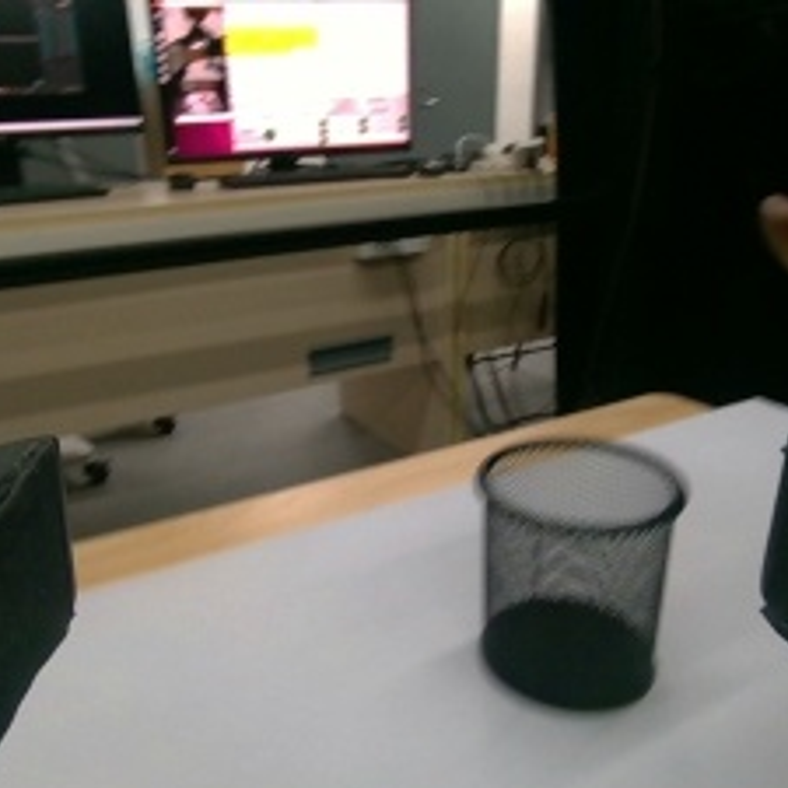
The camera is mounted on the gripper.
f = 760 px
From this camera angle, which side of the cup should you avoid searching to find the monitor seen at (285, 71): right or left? Right.
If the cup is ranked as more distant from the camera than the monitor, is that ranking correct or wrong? Wrong.
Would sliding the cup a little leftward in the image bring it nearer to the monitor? Yes.
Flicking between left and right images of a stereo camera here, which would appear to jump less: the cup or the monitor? The monitor.
